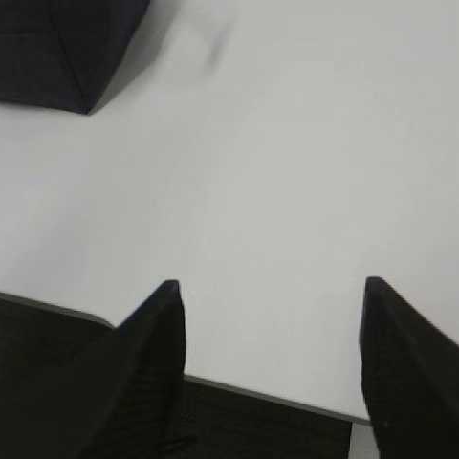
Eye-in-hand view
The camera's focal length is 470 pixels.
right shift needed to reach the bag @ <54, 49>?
no
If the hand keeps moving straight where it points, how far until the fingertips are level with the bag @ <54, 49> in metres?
0.312 metres ahead.
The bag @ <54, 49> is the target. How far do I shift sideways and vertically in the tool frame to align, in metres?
You'd move 0.171 metres to the left and 0.035 metres up.
